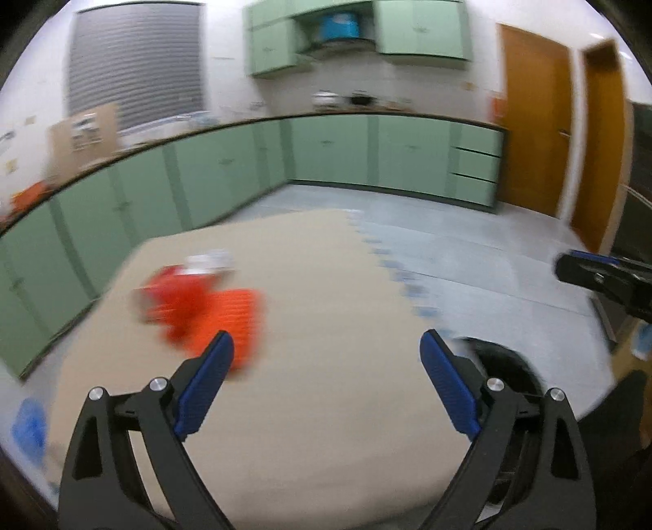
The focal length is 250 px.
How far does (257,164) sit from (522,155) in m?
2.714

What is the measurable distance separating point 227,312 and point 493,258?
153.2 cm

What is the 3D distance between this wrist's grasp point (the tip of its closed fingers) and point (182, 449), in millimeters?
94

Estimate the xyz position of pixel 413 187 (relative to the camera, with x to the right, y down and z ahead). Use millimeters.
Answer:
(785, -734, 2119)

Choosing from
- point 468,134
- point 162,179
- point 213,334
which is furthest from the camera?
point 468,134

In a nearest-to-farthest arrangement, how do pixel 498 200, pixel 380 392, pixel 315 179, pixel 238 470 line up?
1. pixel 238 470
2. pixel 380 392
3. pixel 498 200
4. pixel 315 179

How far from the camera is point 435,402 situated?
199 millimetres

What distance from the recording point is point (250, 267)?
40.9 cm

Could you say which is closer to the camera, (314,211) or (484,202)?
(314,211)

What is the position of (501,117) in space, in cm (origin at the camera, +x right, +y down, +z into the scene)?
(161.6, -139.0, 158.5)

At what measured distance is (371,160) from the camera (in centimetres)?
216.6

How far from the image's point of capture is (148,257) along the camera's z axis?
0.474 metres

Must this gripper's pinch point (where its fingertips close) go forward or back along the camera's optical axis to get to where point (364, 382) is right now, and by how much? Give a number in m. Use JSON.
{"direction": "forward", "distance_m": 0.097}

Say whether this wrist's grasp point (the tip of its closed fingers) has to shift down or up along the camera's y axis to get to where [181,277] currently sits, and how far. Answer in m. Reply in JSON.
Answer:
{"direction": "up", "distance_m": 0.023}

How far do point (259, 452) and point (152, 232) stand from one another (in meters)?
1.701

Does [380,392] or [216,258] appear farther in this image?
[216,258]

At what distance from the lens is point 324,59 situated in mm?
2150

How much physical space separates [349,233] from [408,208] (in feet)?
5.454

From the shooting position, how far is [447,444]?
0.527 ft

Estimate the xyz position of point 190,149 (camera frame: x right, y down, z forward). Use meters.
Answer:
(-0.986, -0.853, 1.476)

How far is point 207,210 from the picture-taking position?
5.833ft

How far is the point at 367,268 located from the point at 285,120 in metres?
2.488

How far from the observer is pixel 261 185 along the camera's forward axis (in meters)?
2.272

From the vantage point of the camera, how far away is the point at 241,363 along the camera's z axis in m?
0.246

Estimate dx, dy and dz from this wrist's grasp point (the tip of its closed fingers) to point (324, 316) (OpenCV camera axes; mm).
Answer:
(-2, 26, 176)

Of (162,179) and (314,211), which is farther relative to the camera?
(162,179)

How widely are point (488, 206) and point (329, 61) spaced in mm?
2330
